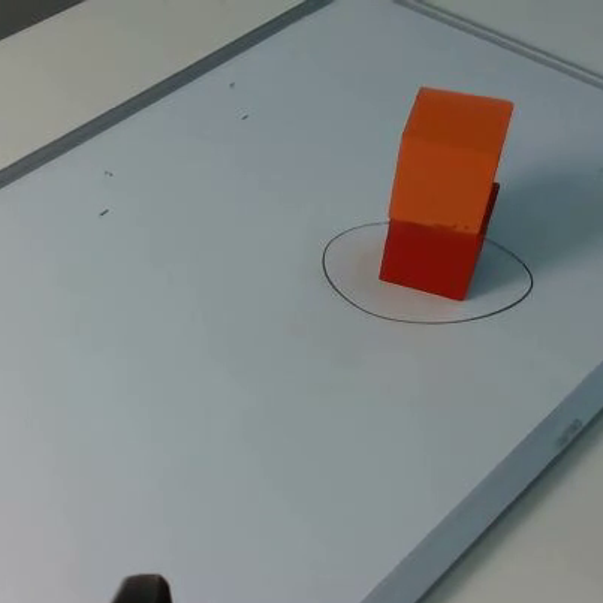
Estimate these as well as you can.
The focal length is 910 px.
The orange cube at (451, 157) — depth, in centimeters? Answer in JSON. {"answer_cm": 46.3}
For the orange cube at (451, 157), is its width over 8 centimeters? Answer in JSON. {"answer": false}
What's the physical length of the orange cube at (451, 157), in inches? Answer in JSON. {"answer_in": 2.7}
